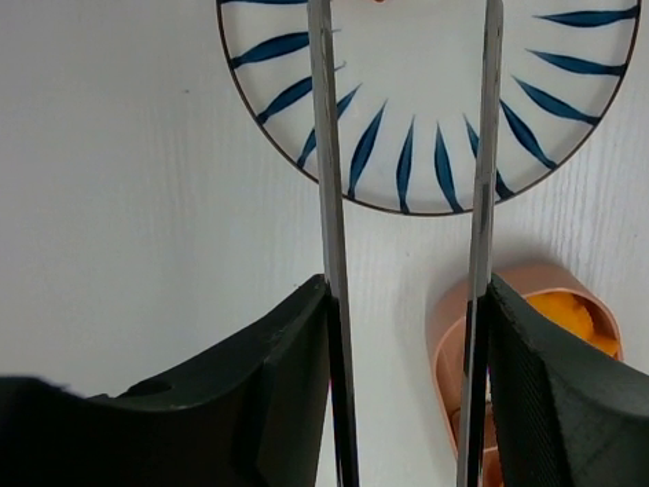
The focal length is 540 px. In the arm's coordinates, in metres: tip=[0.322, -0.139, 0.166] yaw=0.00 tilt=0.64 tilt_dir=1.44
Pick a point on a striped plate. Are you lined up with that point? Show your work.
Striped plate: pixel (409, 51)
Where the gripper would land, going straight down: (383, 191)
Gap right in the image: about 0.014 m
Gap up in the image: about 0.071 m
Image right, in the arm's axes = (cos(yaw), sin(yaw)) = (cos(0.00), sin(0.00)) = (1.000, 0.000)
Image up, in the arm's axes = (-sin(yaw), cos(yaw)) = (0.000, 1.000)
Move = gap right * image right + gap up * image up = 0.014 * (1.000, 0.000) + 0.071 * (0.000, 1.000) = (0.014, 0.071) m
New position = tip + move = (0.322, -0.139) + (0.014, 0.071) = (0.336, -0.068) m
Distance to move = sqrt(0.014^2 + 0.071^2) = 0.072 m
Lined up (within 0.02 m)? 0.072 >= 0.02, so no
